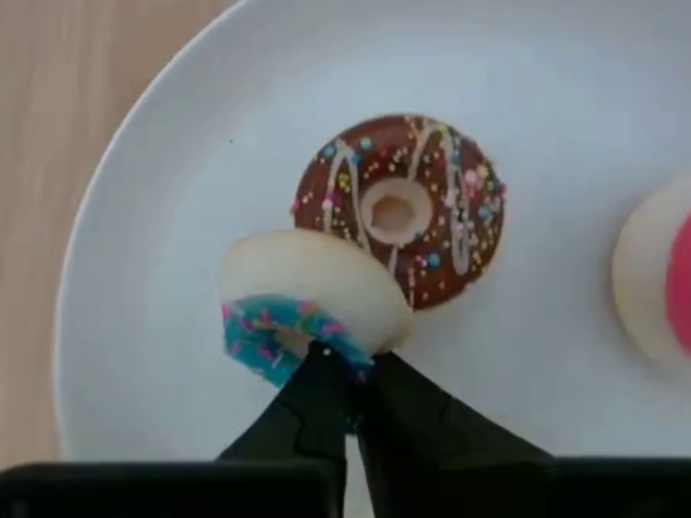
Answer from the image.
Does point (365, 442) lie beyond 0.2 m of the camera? no
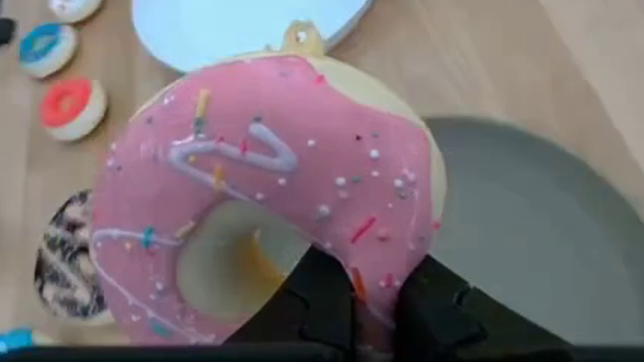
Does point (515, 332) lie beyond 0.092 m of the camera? no
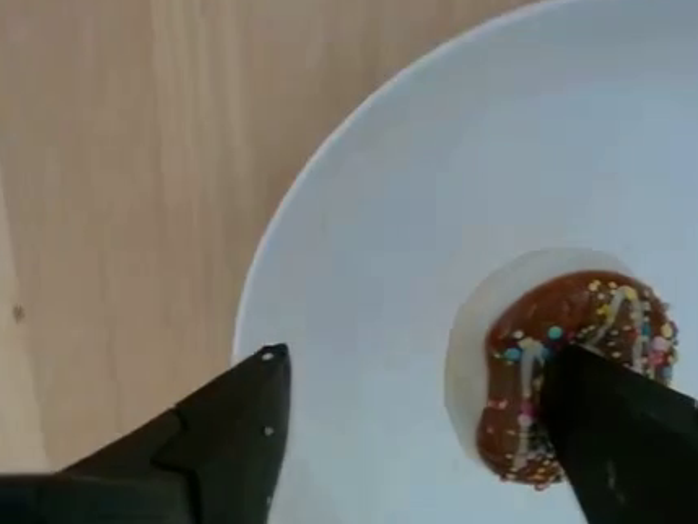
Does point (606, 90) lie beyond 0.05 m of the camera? yes
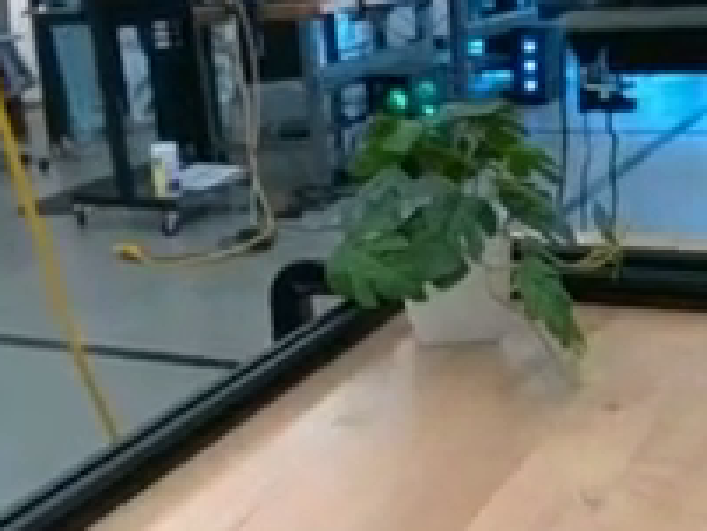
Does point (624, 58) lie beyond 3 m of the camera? no
